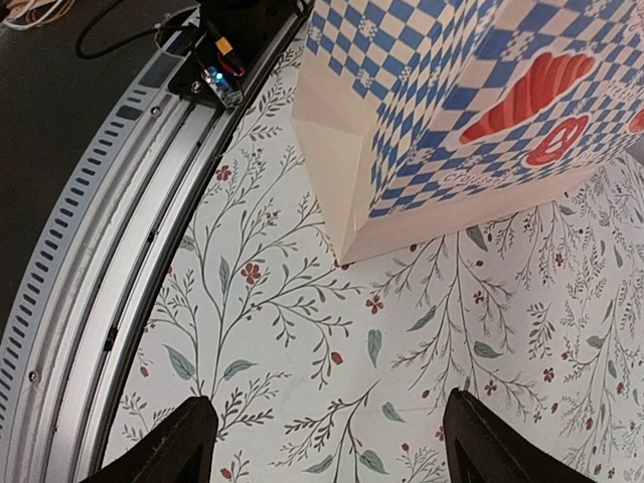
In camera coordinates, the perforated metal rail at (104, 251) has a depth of two hundred fifty-three millimetres.
